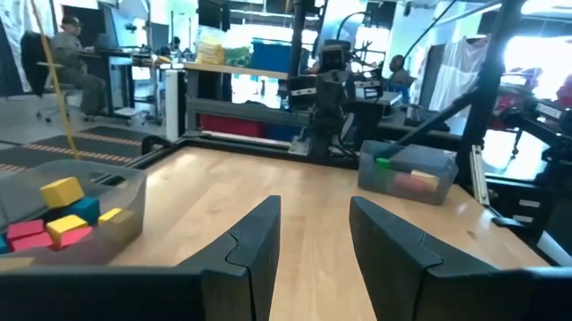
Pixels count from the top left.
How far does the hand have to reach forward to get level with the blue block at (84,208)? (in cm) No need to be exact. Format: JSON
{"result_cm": 25}
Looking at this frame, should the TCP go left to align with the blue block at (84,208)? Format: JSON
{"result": true}
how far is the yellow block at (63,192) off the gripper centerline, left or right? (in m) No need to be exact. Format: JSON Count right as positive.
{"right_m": -0.31}
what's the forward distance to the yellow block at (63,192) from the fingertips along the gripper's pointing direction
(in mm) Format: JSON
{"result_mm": 247}
